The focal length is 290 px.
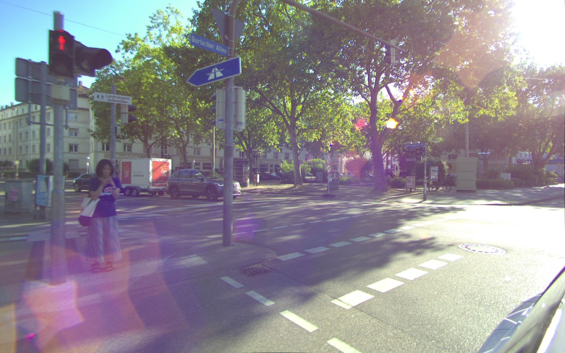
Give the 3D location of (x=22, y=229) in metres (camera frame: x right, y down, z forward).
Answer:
(-6.18, 1.29, 7.05)

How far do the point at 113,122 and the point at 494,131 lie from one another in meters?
52.3

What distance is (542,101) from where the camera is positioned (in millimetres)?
52412

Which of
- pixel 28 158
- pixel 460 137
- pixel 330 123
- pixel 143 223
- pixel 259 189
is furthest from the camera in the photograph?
pixel 28 158

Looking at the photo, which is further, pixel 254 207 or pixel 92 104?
pixel 92 104

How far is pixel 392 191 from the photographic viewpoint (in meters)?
22.3

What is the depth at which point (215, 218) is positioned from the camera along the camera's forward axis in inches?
373

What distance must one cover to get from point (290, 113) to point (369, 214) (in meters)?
19.4

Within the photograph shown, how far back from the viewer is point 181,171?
16.6 metres

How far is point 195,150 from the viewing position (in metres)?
64.4

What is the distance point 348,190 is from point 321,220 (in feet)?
50.5

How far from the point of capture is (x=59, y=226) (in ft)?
12.7

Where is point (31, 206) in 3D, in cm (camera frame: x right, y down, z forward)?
(-773, 100, 912)

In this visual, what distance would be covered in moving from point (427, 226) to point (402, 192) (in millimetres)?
15102

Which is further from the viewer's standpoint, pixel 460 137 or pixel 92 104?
pixel 460 137

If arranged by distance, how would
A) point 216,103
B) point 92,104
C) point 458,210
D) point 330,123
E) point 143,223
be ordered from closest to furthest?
point 216,103, point 143,223, point 458,210, point 330,123, point 92,104

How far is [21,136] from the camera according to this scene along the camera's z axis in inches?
2587

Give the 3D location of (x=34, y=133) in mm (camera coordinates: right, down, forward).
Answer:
(-51601, -8067, 61823)

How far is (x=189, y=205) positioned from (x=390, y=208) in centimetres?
857

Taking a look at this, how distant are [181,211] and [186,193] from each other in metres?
5.06

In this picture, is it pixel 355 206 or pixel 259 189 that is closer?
pixel 355 206

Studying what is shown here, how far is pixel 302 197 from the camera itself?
18289mm

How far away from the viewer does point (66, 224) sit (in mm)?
3991
